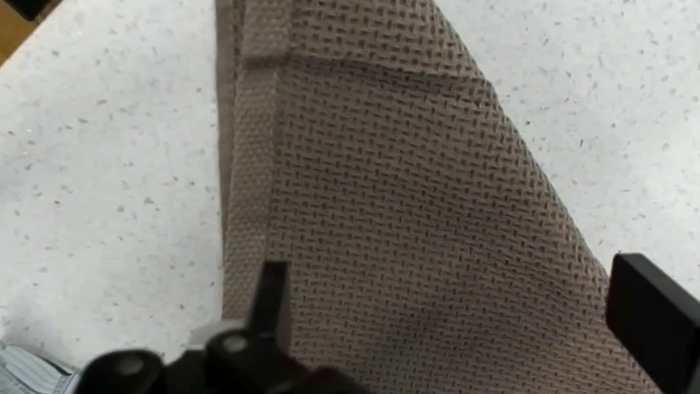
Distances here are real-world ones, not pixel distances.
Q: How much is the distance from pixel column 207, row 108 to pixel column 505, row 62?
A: 12.2 centimeters
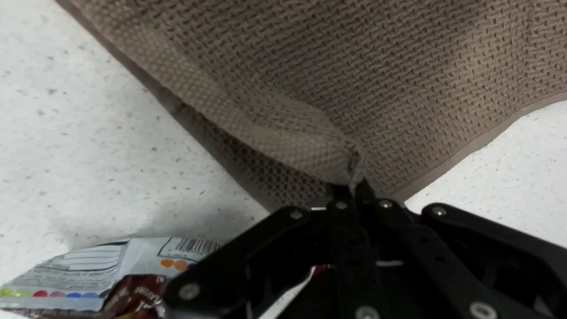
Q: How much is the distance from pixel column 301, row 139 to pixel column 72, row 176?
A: 12.0 centimeters
